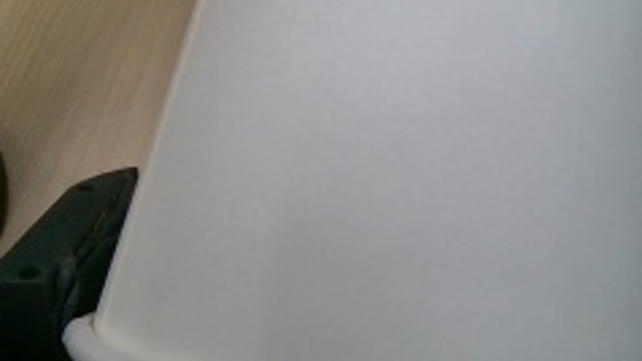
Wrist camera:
point (90, 308) compared to point (117, 71), nearer: Point (90, 308).
depth at point (84, 171): 21.9 cm.
distance camera to point (31, 76): 23.9 cm.
larger camera distance point (25, 57) or point (103, 330): Point (25, 57).
lens-to-point (76, 332) distance: 6.7 cm.
est. distance point (84, 171) to point (117, 71): 5.3 cm.
